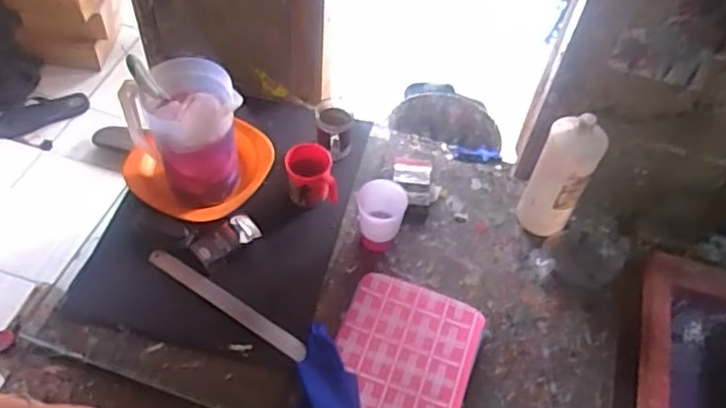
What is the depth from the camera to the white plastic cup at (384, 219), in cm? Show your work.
Edge pixels: (381, 178), (381, 251)
Actual span parallel to the image plane ~ 11.8 cm
Span in the image = 251 - 178 = 73 px
Focal length ~ 640 px
Distance from the camera = focal length * actual span / span in the image = 640 * 11.8 / 73 = 103.5 cm
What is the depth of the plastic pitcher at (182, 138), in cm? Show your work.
Edge pixels: (192, 57), (192, 205)
Actual span parallel to the image plane ~ 23.2 cm
Span in the image = 205 - 57 = 148 px
Distance from the camera = focal length * actual span / span in the image = 640 * 23.2 / 148 = 100.3 cm
